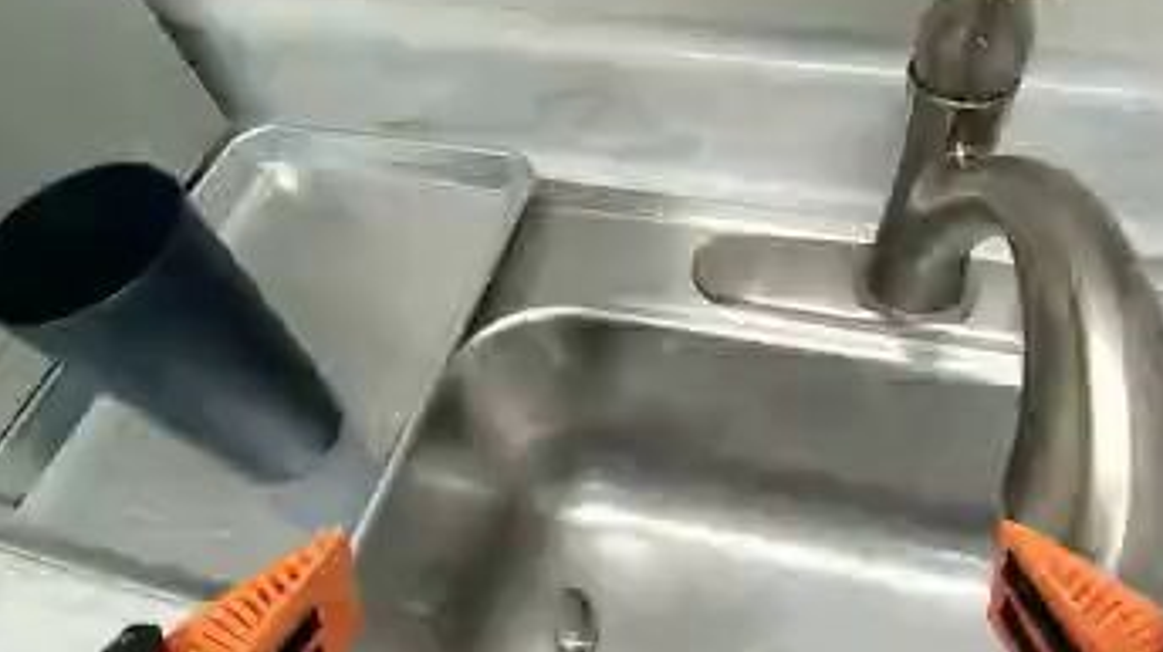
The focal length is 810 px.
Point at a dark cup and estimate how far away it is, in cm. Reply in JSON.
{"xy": [167, 349], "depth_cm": 34.1}
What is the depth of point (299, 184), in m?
0.585
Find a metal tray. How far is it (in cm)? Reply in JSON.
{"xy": [370, 238], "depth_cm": 54.9}
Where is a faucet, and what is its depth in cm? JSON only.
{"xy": [1103, 450], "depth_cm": 22.2}
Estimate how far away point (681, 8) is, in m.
0.486
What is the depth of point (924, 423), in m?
0.498
